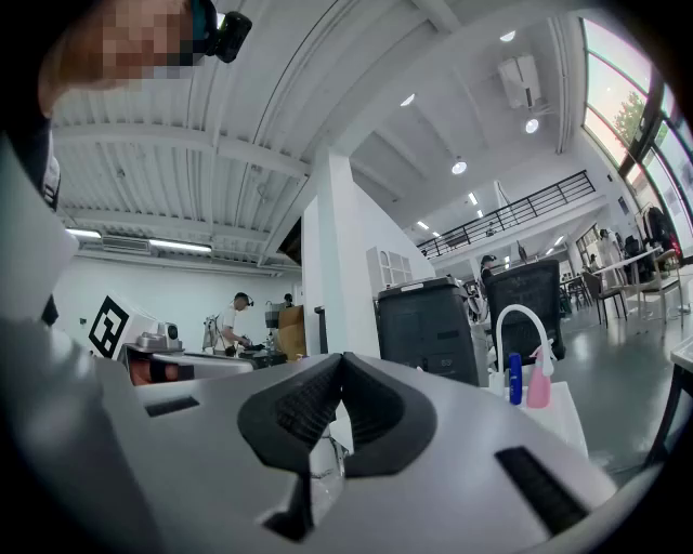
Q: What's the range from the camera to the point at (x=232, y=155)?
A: ~117.8 cm
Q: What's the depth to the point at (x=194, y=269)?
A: ~295.2 cm
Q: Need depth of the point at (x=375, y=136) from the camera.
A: ~363.9 cm
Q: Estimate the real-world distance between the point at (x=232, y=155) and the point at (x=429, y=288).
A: ~202.0 cm
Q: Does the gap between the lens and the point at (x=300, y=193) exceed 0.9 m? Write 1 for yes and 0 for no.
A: 1
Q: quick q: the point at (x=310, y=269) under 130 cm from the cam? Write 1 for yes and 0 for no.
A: 0
